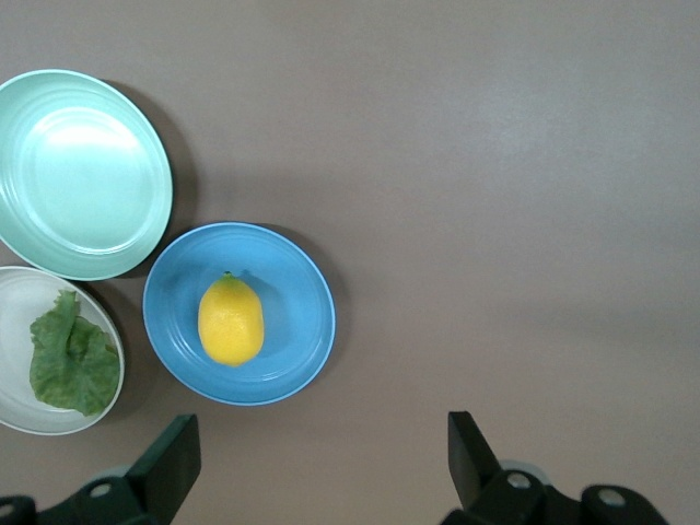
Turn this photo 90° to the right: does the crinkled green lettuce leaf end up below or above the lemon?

Above.

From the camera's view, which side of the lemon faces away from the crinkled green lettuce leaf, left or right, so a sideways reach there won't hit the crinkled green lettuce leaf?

Right.

